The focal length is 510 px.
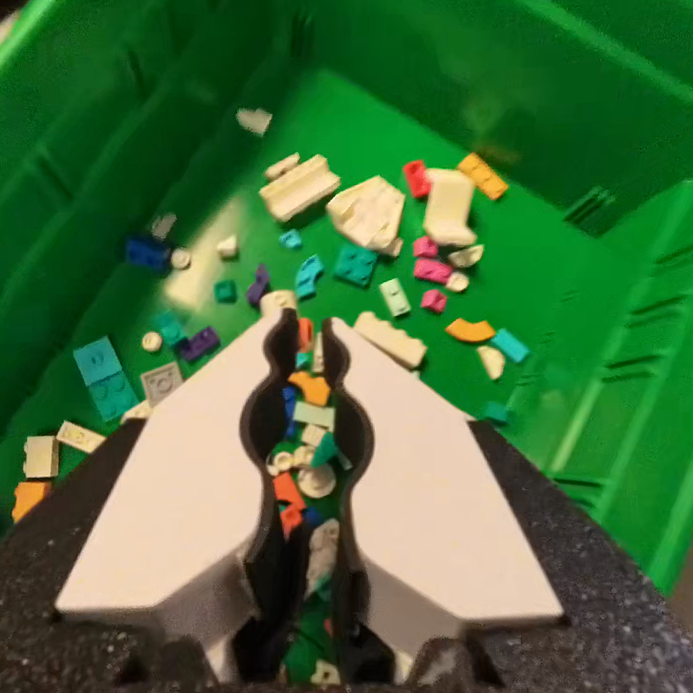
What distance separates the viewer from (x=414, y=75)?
0.235 meters

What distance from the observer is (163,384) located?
0.208 metres

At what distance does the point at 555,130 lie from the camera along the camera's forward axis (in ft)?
0.740

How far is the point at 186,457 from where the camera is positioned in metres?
0.084

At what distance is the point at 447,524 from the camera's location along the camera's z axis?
7.6 cm

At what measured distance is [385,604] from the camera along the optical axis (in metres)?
0.069

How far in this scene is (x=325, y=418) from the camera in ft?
0.705

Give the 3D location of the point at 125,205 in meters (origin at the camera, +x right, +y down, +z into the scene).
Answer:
(-0.092, -0.057, 0.205)

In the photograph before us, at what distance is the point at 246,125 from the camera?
0.793 feet

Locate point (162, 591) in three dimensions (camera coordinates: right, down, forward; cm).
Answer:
(-2.4, 3.2, 6.2)

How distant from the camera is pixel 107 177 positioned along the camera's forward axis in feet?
0.607

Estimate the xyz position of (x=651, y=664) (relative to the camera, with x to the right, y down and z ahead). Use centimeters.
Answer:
(3.5, 3.7, 6.0)

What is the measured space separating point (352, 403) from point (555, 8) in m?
0.168
